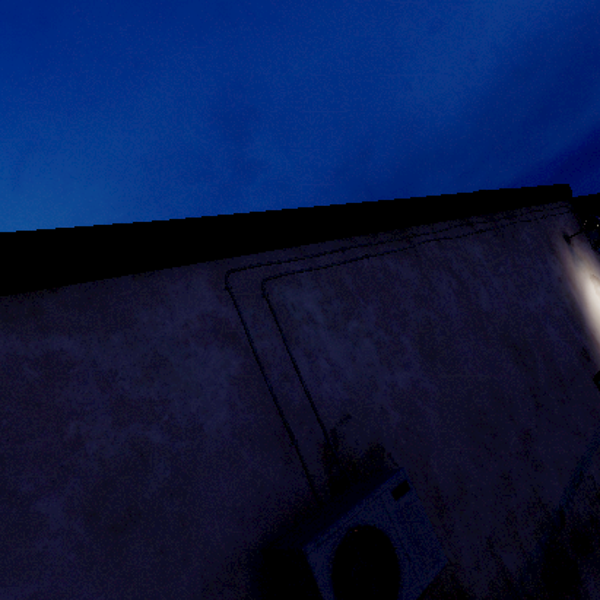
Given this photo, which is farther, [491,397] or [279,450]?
[491,397]

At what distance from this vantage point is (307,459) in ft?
9.03

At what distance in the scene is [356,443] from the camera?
299cm

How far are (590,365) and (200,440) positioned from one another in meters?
4.89

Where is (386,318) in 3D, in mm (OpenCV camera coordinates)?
(686, 152, 3610)

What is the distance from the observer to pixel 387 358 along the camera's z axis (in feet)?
11.3

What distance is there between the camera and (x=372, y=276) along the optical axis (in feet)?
12.2

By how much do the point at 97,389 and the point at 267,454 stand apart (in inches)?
37.3

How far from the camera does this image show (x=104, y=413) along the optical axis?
7.45 ft

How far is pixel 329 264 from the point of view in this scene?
3.46 metres

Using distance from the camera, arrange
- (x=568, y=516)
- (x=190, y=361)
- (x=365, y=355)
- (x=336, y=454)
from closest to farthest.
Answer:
(x=190, y=361)
(x=336, y=454)
(x=365, y=355)
(x=568, y=516)

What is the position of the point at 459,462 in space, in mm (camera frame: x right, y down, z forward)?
(1202, 1217, 3431)

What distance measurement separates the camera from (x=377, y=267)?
12.5 feet

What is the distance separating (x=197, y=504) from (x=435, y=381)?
6.80 ft

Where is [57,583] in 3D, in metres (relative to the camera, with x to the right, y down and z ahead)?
(-0.93, 1.10, 1.95)

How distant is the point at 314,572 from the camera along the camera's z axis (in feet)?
6.77

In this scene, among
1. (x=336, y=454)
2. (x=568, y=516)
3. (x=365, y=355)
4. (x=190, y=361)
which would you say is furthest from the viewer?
(x=568, y=516)

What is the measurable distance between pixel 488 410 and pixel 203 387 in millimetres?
2525

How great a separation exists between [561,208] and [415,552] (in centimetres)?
631

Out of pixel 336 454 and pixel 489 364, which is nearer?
pixel 336 454

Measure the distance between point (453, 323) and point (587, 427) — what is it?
210 cm

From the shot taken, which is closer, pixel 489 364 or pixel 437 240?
pixel 489 364

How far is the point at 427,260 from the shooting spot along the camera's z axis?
4.25 metres
